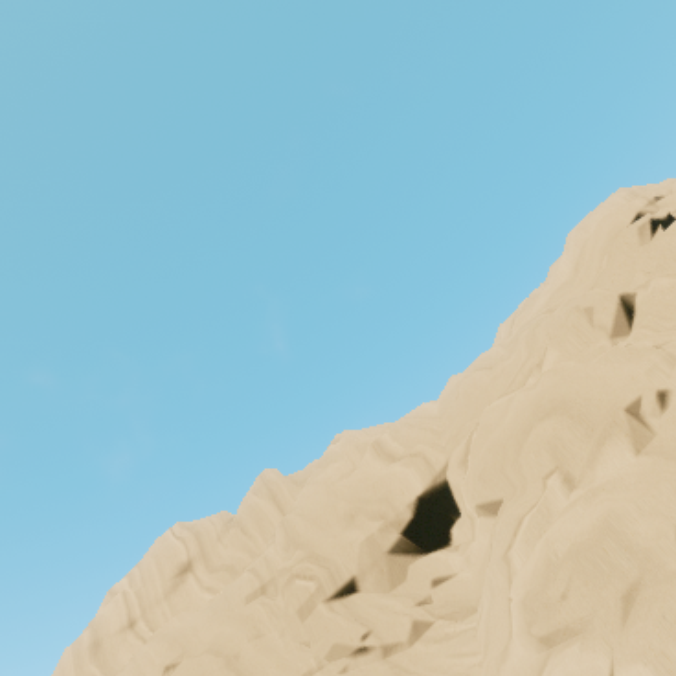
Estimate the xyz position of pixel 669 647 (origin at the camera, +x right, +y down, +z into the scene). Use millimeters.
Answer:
(5276, 4975, 8816)

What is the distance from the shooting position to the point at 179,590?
24470mm

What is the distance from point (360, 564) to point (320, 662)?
3084 millimetres

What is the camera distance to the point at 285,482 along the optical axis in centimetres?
2675

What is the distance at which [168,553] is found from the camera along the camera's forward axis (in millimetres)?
25880

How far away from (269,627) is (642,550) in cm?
1227

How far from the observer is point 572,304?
16.4 m

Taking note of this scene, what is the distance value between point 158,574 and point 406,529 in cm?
1354

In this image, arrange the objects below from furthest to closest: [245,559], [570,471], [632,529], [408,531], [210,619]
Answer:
1. [245,559]
2. [210,619]
3. [408,531]
4. [570,471]
5. [632,529]

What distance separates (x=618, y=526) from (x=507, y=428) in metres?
4.70

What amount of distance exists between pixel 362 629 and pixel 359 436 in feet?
26.1

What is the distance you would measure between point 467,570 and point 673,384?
769cm

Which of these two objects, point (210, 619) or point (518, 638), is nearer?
point (518, 638)

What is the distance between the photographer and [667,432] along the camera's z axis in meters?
11.5

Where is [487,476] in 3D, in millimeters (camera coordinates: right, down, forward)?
(3896, 3732, 14999)

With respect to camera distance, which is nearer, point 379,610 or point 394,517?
point 379,610

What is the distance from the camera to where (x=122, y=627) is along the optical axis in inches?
918

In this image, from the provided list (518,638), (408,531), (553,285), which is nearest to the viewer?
(518,638)

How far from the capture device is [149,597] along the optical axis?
79.7 ft

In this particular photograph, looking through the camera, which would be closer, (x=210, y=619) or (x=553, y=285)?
(x=210, y=619)

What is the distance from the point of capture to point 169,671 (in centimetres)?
1808

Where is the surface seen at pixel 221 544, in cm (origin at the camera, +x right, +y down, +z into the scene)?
(-539, 970, 2598)

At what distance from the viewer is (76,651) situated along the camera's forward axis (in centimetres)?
2268
